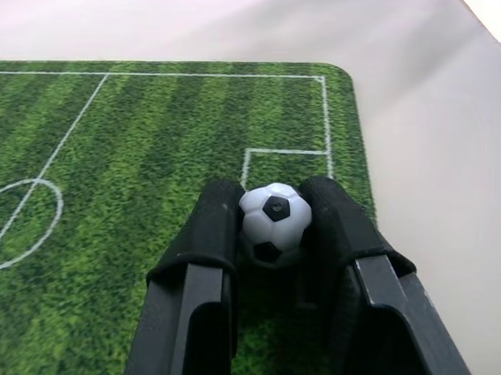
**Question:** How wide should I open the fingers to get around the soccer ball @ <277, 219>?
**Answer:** roughly 1.5 cm

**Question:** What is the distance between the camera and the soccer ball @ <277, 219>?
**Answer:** Somewhere near 8.1 cm.

